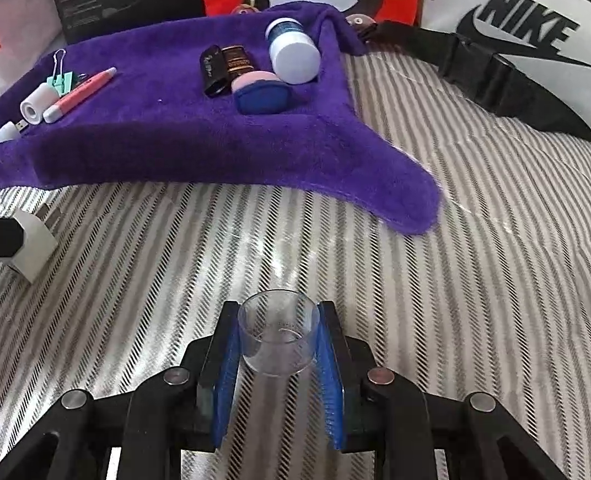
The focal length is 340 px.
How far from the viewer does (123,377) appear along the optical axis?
0.113 metres

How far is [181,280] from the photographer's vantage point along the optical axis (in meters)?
0.141

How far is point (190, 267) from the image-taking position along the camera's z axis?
0.145 m

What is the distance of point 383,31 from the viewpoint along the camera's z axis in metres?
0.279

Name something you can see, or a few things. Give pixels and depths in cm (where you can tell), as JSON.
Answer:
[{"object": "small clear plastic cup", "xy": [279, 339]}, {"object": "striped bedspread", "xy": [520, 292], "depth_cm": 13.0}, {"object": "purple towel", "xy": [173, 138], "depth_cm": 15.5}]

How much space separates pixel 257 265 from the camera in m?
0.145

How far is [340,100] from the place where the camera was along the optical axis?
16.1 cm

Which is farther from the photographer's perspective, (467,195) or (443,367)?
(467,195)

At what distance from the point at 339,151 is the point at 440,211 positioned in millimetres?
61

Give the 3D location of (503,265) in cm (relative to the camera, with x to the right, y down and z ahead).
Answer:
(9.9, 1.3, 13.9)

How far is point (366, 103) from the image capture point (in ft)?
0.747

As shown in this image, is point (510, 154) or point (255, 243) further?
point (510, 154)

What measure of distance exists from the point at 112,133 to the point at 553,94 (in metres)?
0.320

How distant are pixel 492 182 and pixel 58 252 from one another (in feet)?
0.820

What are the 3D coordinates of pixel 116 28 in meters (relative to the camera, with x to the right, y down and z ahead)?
(-0.218, -0.259, 0.316)

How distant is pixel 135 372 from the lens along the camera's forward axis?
0.377 feet

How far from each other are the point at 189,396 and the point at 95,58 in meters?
0.377

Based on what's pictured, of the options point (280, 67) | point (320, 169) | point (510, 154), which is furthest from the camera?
point (280, 67)
